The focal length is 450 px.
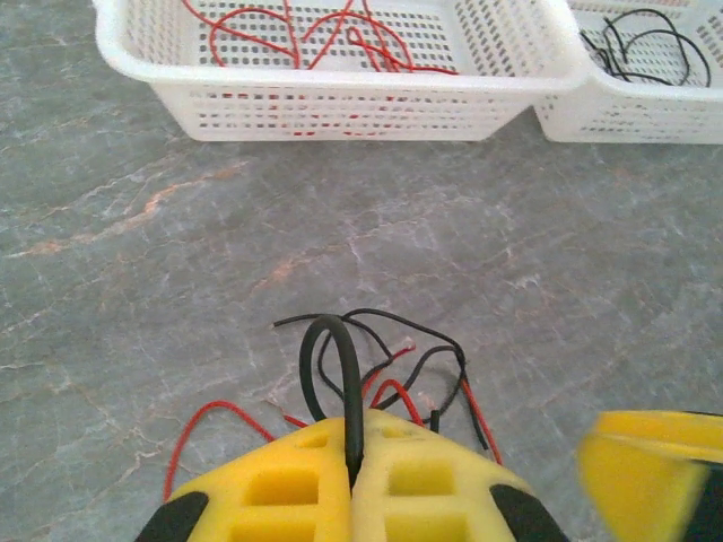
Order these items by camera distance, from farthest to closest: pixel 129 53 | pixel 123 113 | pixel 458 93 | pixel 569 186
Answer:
pixel 569 186, pixel 123 113, pixel 458 93, pixel 129 53

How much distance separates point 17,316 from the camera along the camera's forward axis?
11.39 inches

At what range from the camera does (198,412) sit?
0.286m

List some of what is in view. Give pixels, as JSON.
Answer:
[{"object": "black cable", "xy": [350, 373]}]

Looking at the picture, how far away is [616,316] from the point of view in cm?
37.8

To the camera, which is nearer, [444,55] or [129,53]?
[129,53]

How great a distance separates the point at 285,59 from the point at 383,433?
1.371 feet

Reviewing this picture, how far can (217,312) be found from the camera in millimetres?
316

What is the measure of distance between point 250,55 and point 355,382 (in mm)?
406

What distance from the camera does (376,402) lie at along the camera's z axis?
0.309 metres

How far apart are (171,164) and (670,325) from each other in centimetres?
44.7

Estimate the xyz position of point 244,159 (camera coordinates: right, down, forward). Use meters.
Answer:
(-0.094, -0.095, 0.375)

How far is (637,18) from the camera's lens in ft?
1.847

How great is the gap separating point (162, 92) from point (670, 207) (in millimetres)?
477

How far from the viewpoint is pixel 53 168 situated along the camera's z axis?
1.110ft

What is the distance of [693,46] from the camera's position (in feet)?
1.860

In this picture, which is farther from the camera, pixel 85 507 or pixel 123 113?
pixel 123 113

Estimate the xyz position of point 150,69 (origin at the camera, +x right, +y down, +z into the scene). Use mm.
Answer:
(-122, -120, 261)
